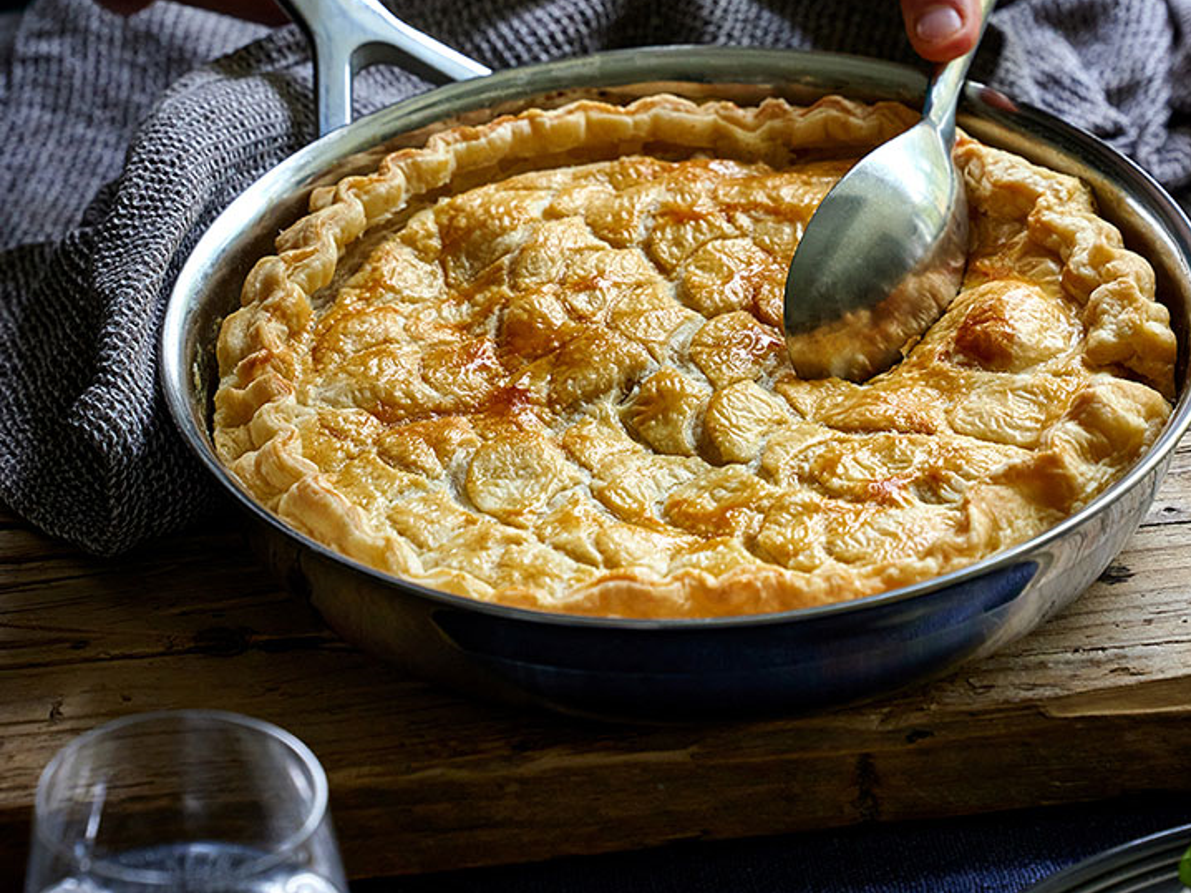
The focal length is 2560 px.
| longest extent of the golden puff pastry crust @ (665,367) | 26.2 cm |
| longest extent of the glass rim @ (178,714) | 5.9 cm |
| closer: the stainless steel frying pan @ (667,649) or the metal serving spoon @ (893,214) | The stainless steel frying pan |
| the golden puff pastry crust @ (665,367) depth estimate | 71.8 cm |
